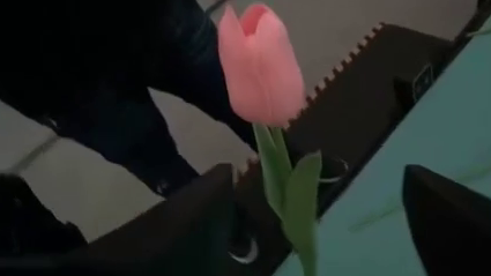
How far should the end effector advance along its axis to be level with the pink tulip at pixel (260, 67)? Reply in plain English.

Still 3.8 cm.

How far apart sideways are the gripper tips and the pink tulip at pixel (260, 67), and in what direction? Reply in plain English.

Close to 2.0 cm to the left.

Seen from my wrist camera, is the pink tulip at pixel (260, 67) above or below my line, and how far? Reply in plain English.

A correction of 2.4 cm up.

